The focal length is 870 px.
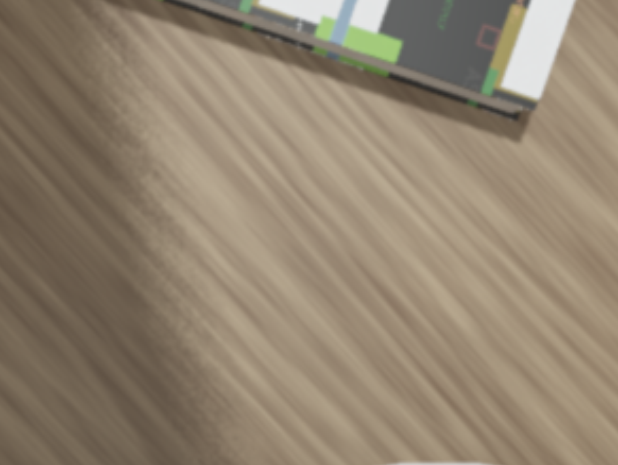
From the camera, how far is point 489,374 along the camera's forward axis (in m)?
0.232

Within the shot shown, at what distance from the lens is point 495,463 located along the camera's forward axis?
0.231 m

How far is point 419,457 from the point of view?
0.756 ft

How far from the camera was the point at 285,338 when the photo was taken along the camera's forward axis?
23.1cm

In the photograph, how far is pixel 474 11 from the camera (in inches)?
8.55

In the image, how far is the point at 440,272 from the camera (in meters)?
0.232
